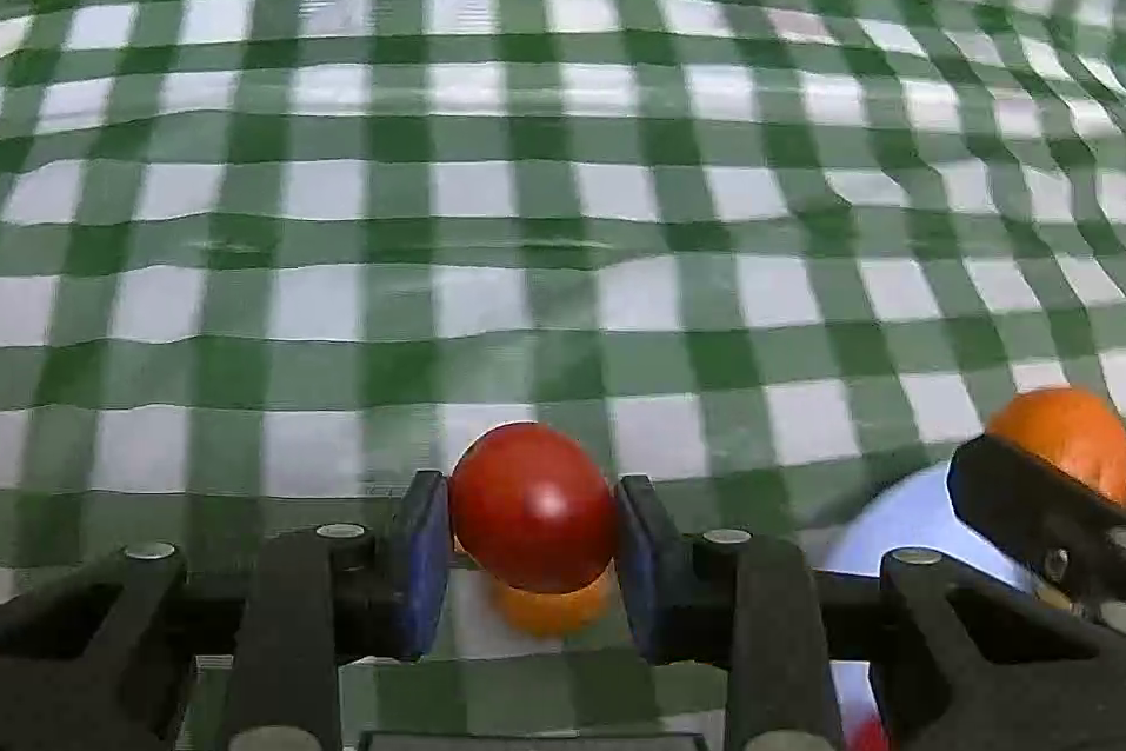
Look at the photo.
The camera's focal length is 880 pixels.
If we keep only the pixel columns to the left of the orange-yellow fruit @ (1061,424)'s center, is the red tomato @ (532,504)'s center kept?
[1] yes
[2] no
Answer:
1
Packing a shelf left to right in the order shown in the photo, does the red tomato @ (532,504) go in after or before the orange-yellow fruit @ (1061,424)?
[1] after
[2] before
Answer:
2
